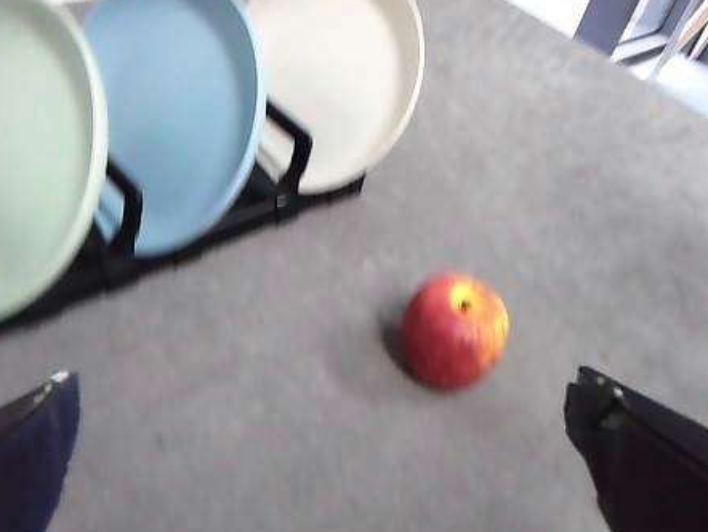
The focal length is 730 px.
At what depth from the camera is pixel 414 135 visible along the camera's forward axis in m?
0.74

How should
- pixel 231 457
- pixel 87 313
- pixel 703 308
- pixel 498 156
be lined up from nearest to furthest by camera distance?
1. pixel 231 457
2. pixel 87 313
3. pixel 703 308
4. pixel 498 156

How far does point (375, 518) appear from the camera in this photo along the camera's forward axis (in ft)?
1.41

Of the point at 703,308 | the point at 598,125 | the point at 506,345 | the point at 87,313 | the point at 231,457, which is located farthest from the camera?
the point at 598,125

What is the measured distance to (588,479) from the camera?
0.49 m

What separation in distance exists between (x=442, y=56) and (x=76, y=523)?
26.98 inches

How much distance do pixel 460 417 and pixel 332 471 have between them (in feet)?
0.34

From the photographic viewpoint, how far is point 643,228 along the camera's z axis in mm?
721

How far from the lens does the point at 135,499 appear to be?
0.41 m

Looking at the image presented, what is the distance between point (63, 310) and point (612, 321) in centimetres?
42.8

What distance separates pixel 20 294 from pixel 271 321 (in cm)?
17.1

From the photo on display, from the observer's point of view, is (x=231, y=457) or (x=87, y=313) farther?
(x=87, y=313)

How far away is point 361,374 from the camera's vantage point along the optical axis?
506mm

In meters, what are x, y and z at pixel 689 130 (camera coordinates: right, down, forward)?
(0.406, -0.165, 0.898)

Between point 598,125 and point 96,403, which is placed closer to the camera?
point 96,403

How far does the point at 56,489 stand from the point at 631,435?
0.09 m

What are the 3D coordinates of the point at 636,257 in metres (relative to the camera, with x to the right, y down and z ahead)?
(0.260, -0.008, 0.683)

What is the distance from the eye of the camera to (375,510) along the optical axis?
0.43m

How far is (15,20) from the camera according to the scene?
1.495 feet

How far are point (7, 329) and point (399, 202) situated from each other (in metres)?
0.34

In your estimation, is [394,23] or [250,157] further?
[394,23]

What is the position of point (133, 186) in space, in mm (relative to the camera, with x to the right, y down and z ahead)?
(-148, -53, 482)

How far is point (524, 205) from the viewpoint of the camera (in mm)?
700
